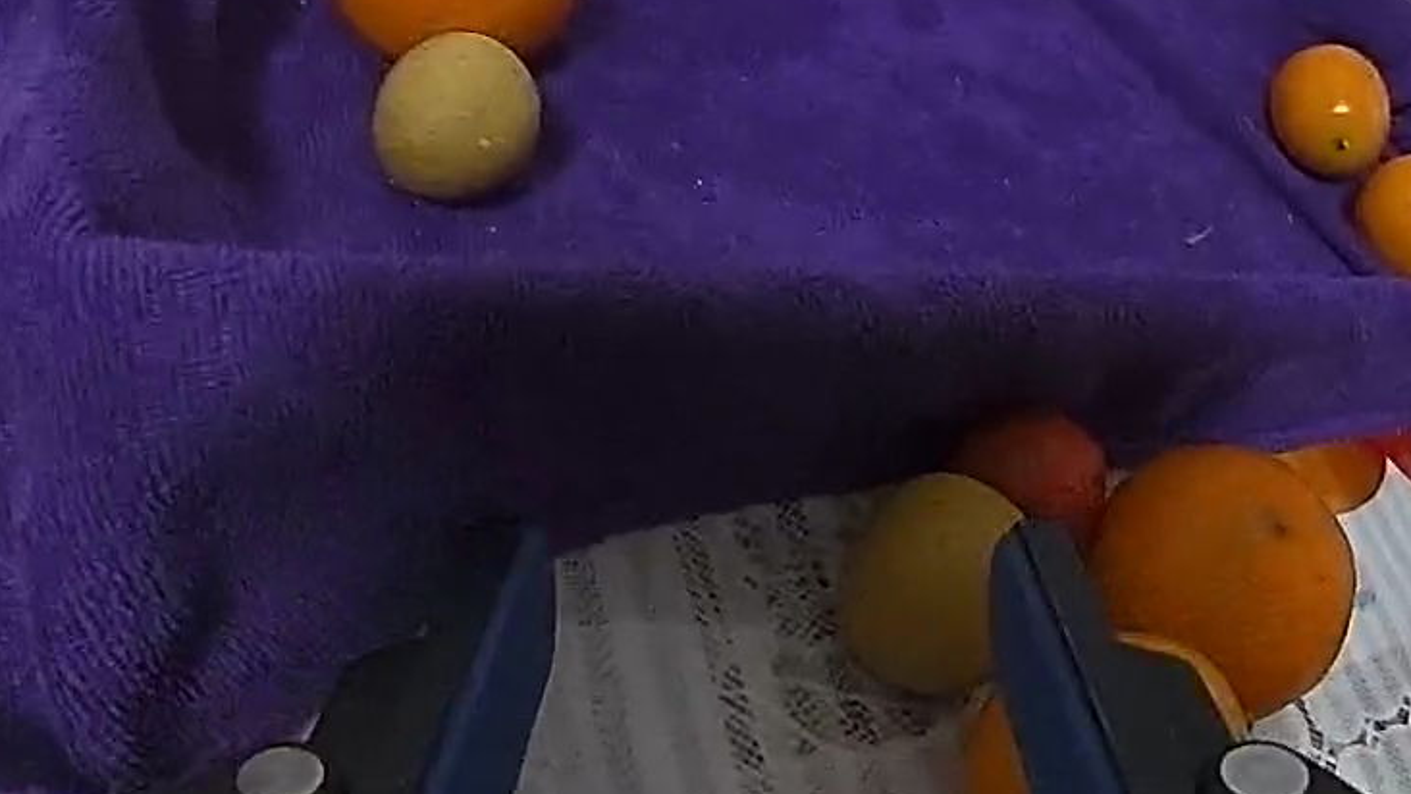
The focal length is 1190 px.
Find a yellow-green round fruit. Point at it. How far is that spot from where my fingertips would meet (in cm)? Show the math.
Where the fingertips would meet: at (773, 555), depth ≈ 13.1 cm
Yellow-green round fruit: at (916, 565), depth ≈ 13.8 cm
Forward = object depth - fingertip depth = 13.8 - 13.1 = 0.7 cm
Right of the fingertips ≈ 1.7 cm
Down from the fingertips ≈ 0.3 cm
Distance = √(forward² + right² + down²) = √(0.7² + 1.7² + 0.3²) = 1.9 cm
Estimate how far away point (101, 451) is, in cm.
9.8
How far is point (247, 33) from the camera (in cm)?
17.2
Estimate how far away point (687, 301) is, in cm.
13.0
